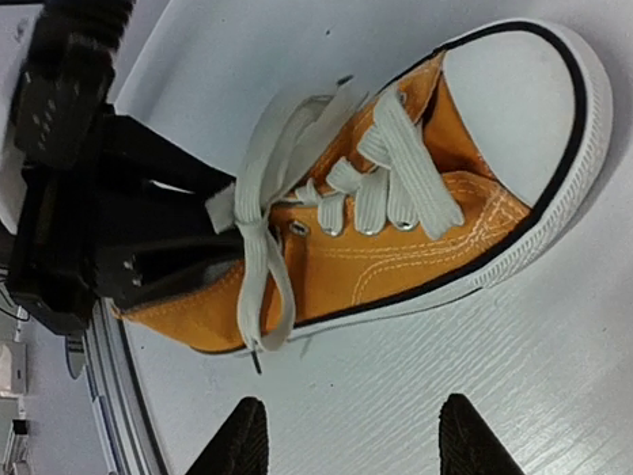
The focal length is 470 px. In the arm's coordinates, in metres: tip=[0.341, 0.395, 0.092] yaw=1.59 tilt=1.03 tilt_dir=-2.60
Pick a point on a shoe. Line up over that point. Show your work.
Shoe: at (395, 205)
Where the gripper would land: (516, 379)
Error right in the picture: about -0.029 m
Error up in the picture: about 0.068 m
Picture right, in the arm's axes = (cos(yaw), sin(yaw)) = (cos(1.59), sin(1.59)) = (-0.019, 1.000)
Picture up, in the arm's axes = (-sin(yaw), cos(yaw)) = (-1.000, -0.019)
Move = error right * picture right + error up * picture up = -0.029 * (-0.019, 1.000) + 0.068 * (-1.000, -0.019) = (-0.067, -0.030) m
Goal = tip + move = (0.341, 0.395) + (-0.067, -0.030) = (0.274, 0.365) m
Length of the move = sqrt((-0.067)^2 + (-0.030)^2) = 0.073 m
Lined up before the move (within 0.02 m)? 0.073 >= 0.02, so no
